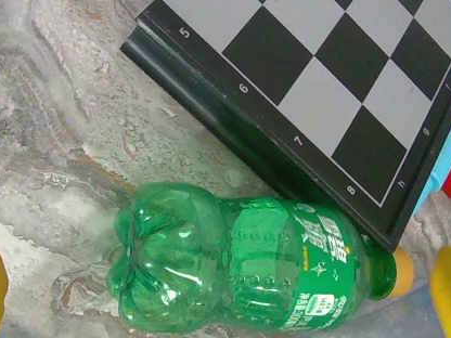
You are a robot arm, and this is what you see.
Operator: How wide does the green bottle measure?
Robot: Around 55 mm
Operator: Which of the green bottle and the checkerboard is the camera farther from?
Robot: The checkerboard
